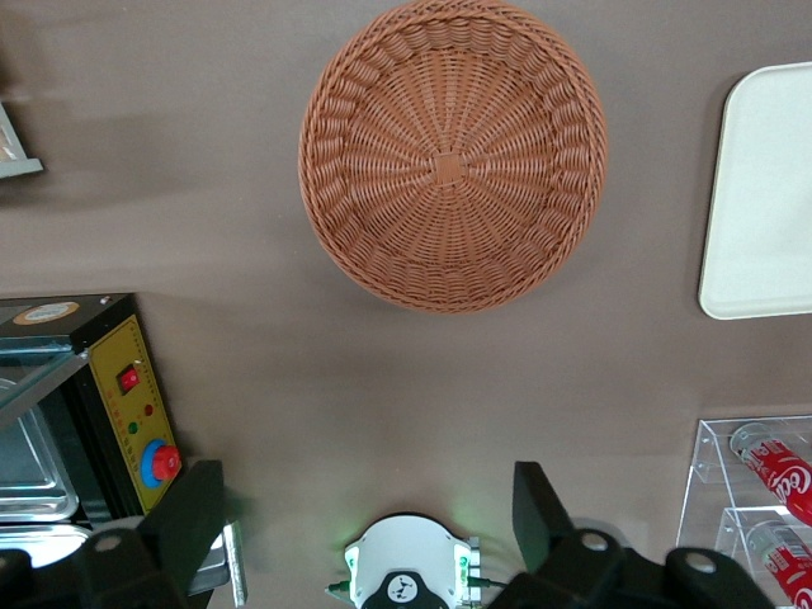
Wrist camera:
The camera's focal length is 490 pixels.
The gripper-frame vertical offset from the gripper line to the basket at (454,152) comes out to 16cm up.
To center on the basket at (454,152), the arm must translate right.
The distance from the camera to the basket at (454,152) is 51cm.
